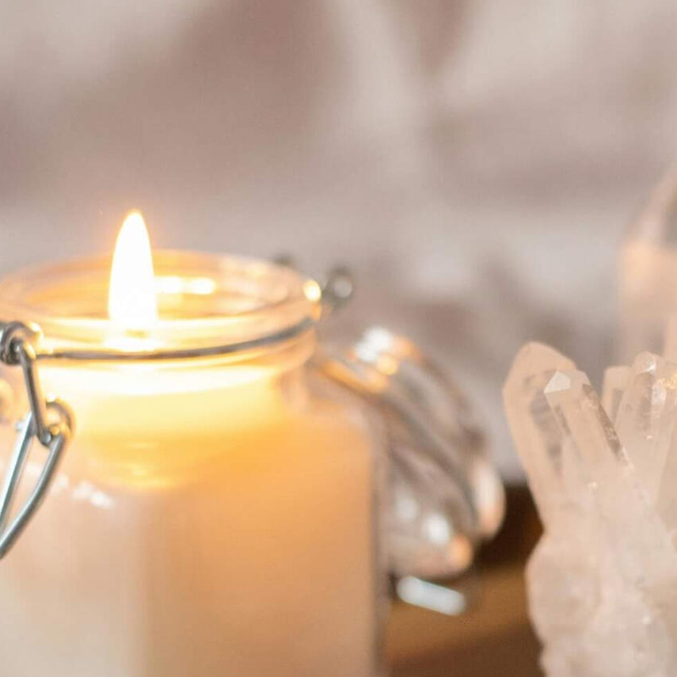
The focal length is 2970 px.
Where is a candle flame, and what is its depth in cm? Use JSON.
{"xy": [133, 279], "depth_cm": 37.5}
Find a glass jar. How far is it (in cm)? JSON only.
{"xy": [178, 525], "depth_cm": 36.3}
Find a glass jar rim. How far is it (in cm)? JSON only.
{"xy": [183, 307], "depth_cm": 39.2}
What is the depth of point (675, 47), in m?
0.571
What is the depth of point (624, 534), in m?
0.377
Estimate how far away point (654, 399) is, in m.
0.371
